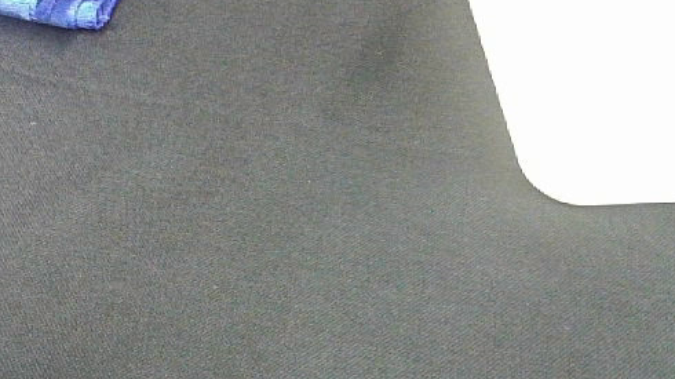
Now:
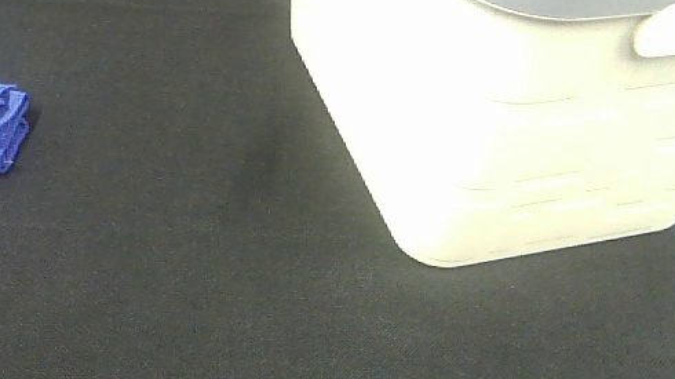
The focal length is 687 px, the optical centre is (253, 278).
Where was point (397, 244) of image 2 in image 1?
[521, 169]
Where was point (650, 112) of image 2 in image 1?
out of view
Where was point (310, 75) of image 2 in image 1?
out of view
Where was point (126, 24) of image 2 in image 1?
out of view
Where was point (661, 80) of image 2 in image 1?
out of view
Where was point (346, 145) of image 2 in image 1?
[482, 42]
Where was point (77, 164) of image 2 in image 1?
[177, 28]
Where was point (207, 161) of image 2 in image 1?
[319, 42]
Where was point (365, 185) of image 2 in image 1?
[496, 93]
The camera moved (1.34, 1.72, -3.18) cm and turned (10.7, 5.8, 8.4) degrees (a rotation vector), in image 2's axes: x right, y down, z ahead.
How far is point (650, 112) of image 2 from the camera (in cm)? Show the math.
Same point in image 1: out of view, so can't triangulate
Depth by eye ≈ 36.5 cm
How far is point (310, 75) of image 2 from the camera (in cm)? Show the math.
Same point in image 1: out of view, so can't triangulate
Depth by eye ≈ 55.9 cm
